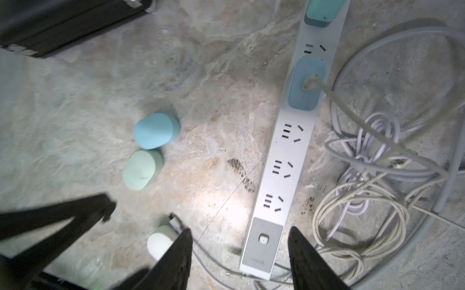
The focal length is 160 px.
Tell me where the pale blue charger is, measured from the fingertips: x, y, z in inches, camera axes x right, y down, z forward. (-4.1, -2.7, 4.8)
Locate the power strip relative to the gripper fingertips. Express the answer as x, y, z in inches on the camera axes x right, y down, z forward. (3.4, -6.0, 3.2)
